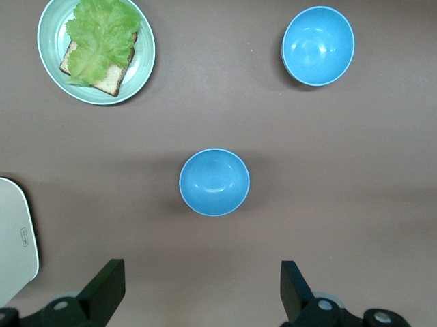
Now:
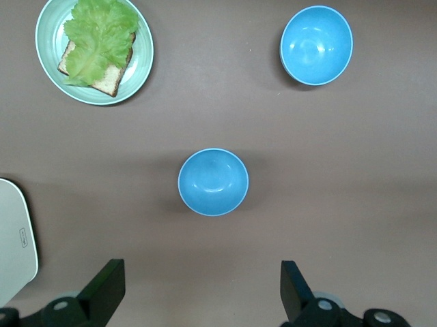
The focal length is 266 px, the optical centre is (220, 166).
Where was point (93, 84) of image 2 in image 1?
[95, 83]
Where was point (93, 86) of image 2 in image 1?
[95, 85]
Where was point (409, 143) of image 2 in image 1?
[410, 144]
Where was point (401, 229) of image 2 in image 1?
[402, 230]
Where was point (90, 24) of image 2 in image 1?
[92, 24]
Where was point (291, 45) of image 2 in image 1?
[293, 46]
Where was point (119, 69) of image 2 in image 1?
[120, 69]
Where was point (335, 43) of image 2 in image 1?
[337, 43]
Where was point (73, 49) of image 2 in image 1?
[75, 48]
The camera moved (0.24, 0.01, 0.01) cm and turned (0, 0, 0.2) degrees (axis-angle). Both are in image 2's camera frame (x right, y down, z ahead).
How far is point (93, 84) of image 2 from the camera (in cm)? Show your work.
Same point in image 1: (95, 83)
Lens distortion: small
Corrected for the turn = (95, 83) rotated by (0, 0, -0.2) degrees = (95, 83)
Parallax in x = 95 - 93 = 2 px, too small to triangulate
Depth by eye ~ 47.8 cm
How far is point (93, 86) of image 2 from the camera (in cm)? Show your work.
Same point in image 1: (95, 85)
Lens distortion: small
Corrected for the turn = (95, 85) rotated by (0, 0, -0.2) degrees = (95, 85)
Parallax in x = 95 - 93 = 2 px, too small to triangulate
Depth by eye ~ 47.9 cm
